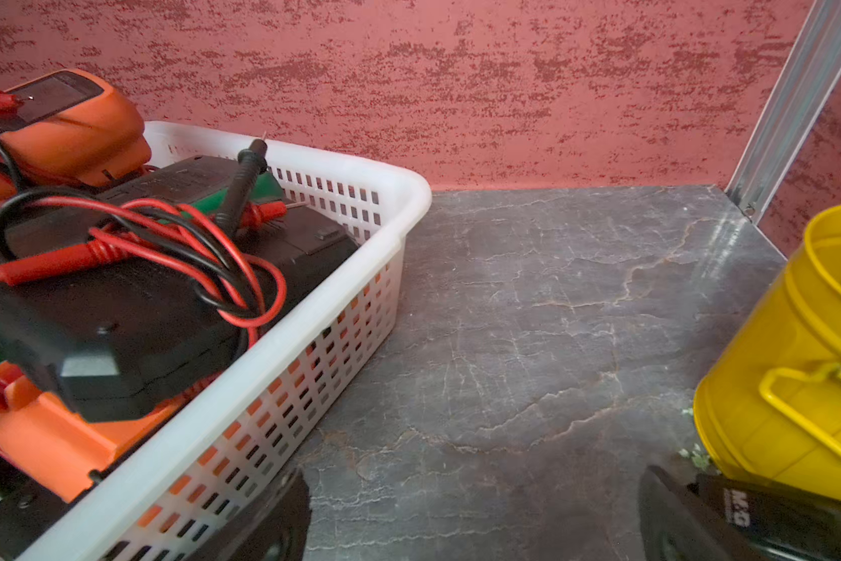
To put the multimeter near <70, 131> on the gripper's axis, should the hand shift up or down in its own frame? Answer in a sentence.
To aim directly at the multimeter near <70, 131>, the end effector must shift, in its own frame, up.
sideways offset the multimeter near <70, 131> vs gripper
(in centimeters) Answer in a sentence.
The arm's lateral step to align the jaws with the multimeter near <70, 131> is 23.5 cm left.
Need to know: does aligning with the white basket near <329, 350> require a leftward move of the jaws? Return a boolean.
True
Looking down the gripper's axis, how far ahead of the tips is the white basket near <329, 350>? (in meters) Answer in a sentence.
Depth-wise, along the approach, the white basket near <329, 350> lies in front of the fingers by 0.085 m.
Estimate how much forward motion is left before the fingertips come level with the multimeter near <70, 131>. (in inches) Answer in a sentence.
Measured along the approach axis, the fingertips are short of the multimeter near <70, 131> by 6.0 in.
